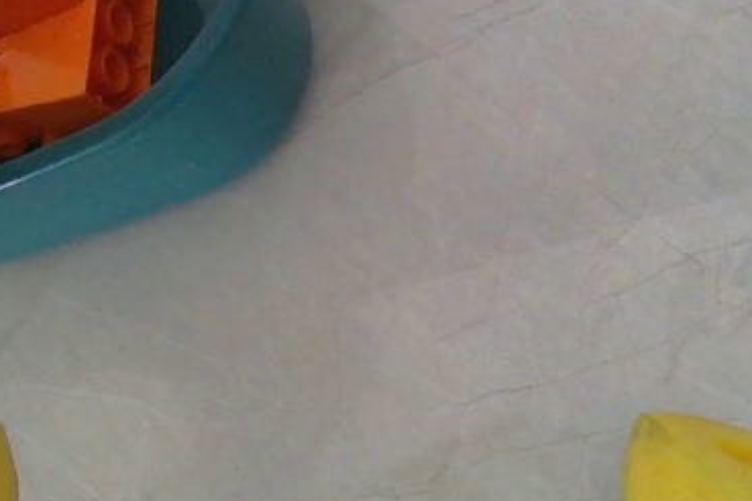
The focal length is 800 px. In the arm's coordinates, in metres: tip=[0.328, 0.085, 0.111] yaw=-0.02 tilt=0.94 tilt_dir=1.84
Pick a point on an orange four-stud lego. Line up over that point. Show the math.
Orange four-stud lego: at (39, 47)
Going straight down, the gripper lands at: (475, 486)
Offset right in the picture ≈ -0.106 m
Offset up in the picture ≈ 0.117 m
Picture right, in the arm's axes = (cos(yaw), sin(yaw)) = (cos(-0.02), sin(-0.02)) = (1.000, -0.020)
Picture up, in the arm's axes = (-sin(yaw), cos(yaw)) = (0.020, 1.000)
Move = offset right × picture right + offset up × picture up = -0.106 × (1.000, -0.020) + 0.117 × (0.020, 1.000) = (-0.104, 0.119) m
Target = tip + move = (0.328, 0.085) + (-0.104, 0.119) = (0.224, 0.204) m
Length of the move = √((-0.104)² + 0.119²) = 0.158 m
Lined up before the move (within 0.02 m)? 0.158 ≥ 0.02, so no
